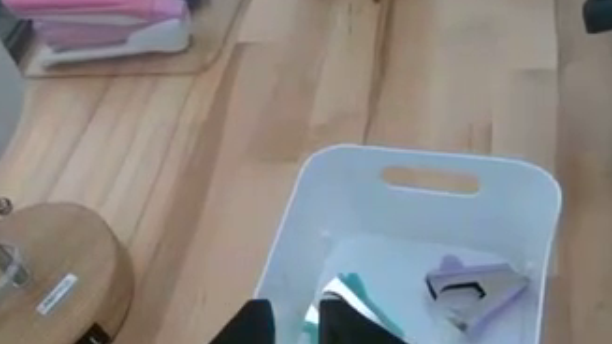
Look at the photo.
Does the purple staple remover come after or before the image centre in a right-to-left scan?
before
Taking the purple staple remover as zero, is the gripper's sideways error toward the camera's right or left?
left
